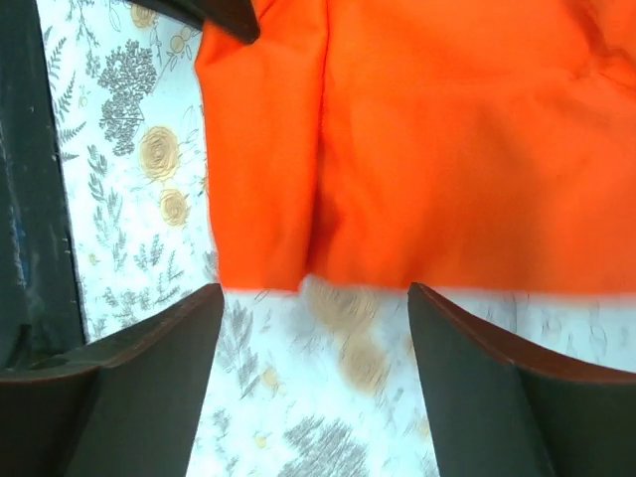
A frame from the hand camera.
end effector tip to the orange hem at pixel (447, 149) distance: 105 millimetres
